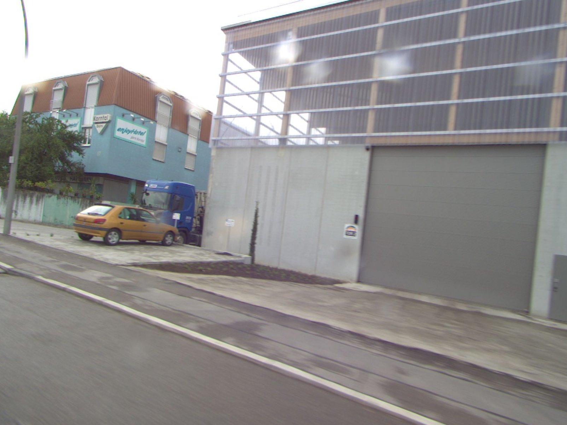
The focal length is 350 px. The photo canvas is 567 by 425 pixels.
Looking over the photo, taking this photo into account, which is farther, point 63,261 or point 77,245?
point 77,245

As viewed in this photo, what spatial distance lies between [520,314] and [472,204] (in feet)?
13.8

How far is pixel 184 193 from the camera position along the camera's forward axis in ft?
62.6

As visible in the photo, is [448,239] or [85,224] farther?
[448,239]

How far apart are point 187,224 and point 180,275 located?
10.5 metres

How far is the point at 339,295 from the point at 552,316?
7543mm

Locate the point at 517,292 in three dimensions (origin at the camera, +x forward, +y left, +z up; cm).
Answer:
(1325, -860, -285)

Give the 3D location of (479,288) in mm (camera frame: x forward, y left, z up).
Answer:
(13801, -7543, -2820)

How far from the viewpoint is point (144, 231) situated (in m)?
12.7

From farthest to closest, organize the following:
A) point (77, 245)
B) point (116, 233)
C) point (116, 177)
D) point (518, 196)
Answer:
point (116, 177) → point (518, 196) → point (116, 233) → point (77, 245)

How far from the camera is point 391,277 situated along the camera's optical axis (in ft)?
50.2

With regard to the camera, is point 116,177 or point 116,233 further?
point 116,177

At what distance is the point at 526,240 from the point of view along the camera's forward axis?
43.5 ft

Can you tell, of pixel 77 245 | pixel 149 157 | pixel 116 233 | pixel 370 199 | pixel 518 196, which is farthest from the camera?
pixel 149 157

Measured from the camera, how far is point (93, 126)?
2580 cm

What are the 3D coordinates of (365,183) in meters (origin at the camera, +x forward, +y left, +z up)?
(15.90, -3.63, 1.22)

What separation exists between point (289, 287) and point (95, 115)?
22568mm

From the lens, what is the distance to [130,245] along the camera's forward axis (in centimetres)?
1263

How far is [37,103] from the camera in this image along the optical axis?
3034cm

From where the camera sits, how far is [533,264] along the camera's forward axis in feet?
43.0

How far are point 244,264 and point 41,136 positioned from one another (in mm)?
17932

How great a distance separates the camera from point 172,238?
14032mm

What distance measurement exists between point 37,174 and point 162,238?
1321 cm
